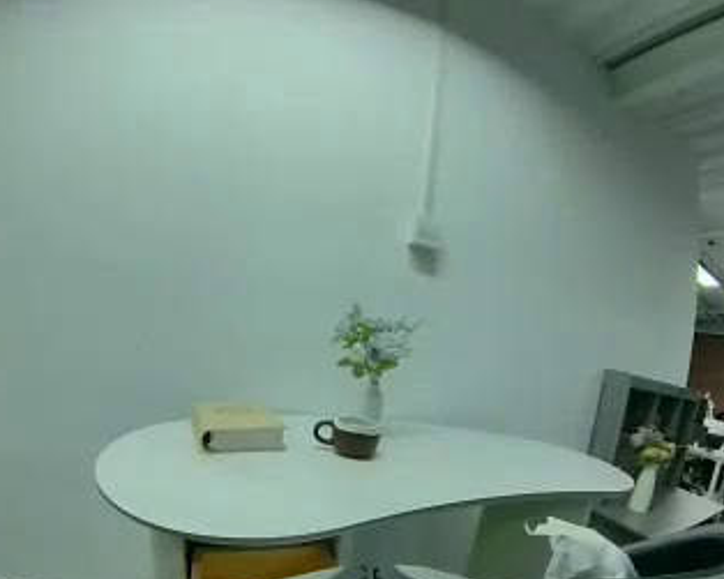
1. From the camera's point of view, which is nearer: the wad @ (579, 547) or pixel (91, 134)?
wad @ (579, 547)
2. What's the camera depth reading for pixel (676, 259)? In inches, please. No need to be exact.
67
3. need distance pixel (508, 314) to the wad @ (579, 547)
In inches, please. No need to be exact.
45
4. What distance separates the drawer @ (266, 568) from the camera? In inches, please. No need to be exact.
17
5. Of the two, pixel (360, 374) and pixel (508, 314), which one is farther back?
pixel (508, 314)
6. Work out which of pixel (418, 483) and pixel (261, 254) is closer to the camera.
pixel (418, 483)
